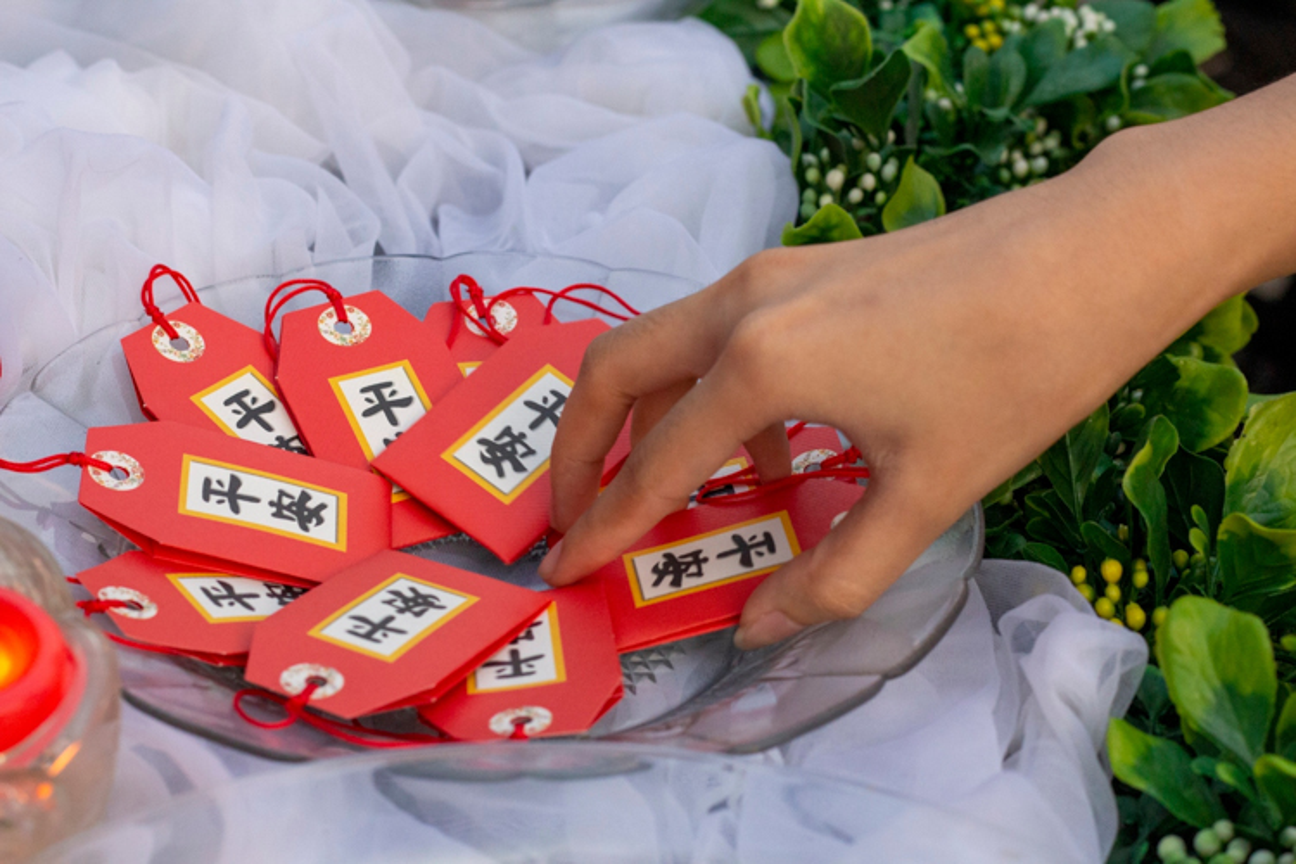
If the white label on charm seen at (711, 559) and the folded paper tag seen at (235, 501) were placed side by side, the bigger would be the folded paper tag.
